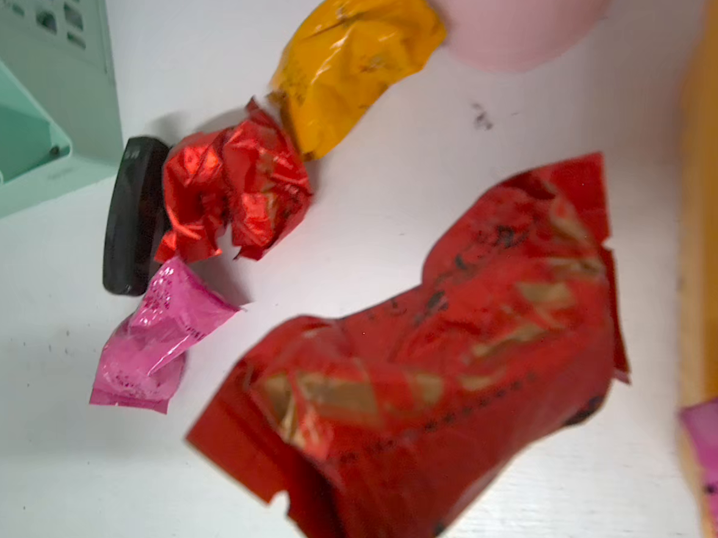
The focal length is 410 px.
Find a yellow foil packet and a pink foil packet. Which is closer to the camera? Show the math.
Yellow foil packet: at (370, 35), depth ~ 20.1 cm
Pink foil packet: at (183, 309), depth ~ 25.0 cm
Depths: 20.1 < 25.0
Closer to the camera: yellow foil packet
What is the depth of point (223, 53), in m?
0.278
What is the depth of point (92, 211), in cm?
32.8
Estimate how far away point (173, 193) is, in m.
0.242
